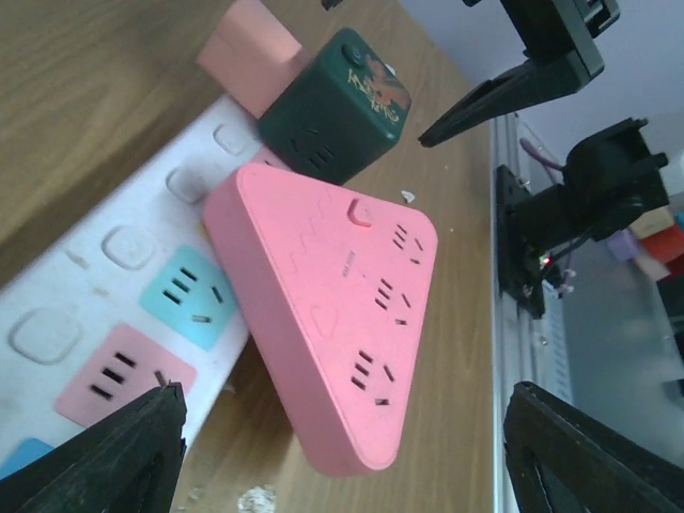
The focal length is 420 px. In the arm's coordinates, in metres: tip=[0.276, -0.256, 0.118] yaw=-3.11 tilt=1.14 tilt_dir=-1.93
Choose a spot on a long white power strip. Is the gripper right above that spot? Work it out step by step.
Long white power strip: pixel (112, 285)
Spot straight below the gripper: (171, 458)
Offset right in the picture ≈ -0.043 m
Offset up in the picture ≈ 0.050 m
Picture right, in the arm's axes = (cos(yaw), sin(yaw)) = (cos(-3.11), sin(-3.11)) = (-1.000, -0.032)
Picture up, in the arm's axes = (-sin(yaw), cos(yaw)) = (0.032, -1.000)
Move = offset right · picture right + offset up · picture up = -0.043 · (-1.000, -0.032) + 0.050 · (0.032, -1.000) = (0.045, -0.049) m
Goal = tip + move = (0.276, -0.256) + (0.045, -0.049) = (0.321, -0.305) m
Length of the move = √(0.045² + (-0.049)²) = 0.067 m
Lined up (within 0.02 m)? 0.067 ≥ 0.02, so no
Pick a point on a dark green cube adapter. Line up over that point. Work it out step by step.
Dark green cube adapter: pixel (338, 118)
Spot straight below the gripper: (171, 458)
Offset right in the picture ≈ 0.023 m
Offset up in the picture ≈ 0.145 m
Picture right, in the arm's axes = (cos(yaw), sin(yaw)) = (cos(-3.11), sin(-3.11)) = (-1.000, -0.032)
Picture up, in the arm's axes = (-sin(yaw), cos(yaw)) = (0.032, -1.000)
Move = offset right · picture right + offset up · picture up = 0.023 · (-1.000, -0.032) + 0.145 · (0.032, -1.000) = (-0.018, -0.146) m
Goal = tip + move = (0.276, -0.256) + (-0.018, -0.146) = (0.258, -0.402) m
Length of the move = √((-0.018)² + (-0.146)²) = 0.147 m
Lined up before the move (within 0.02 m)? 0.147 ≥ 0.02, so no
